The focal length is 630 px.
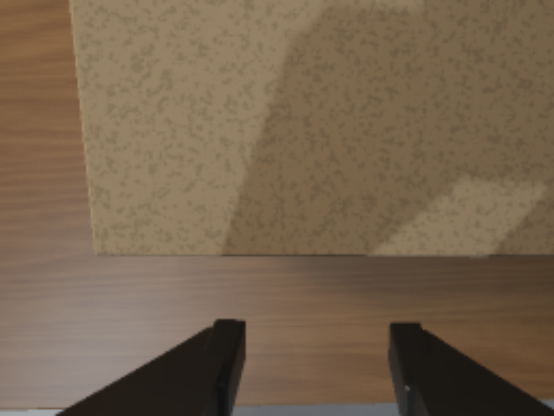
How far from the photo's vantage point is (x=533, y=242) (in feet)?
0.374

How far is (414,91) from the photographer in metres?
0.109

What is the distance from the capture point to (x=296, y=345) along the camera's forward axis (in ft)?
0.594

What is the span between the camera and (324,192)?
0.385 ft

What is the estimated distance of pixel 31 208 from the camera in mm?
181

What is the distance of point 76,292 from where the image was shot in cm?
18.6

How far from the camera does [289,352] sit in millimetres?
182
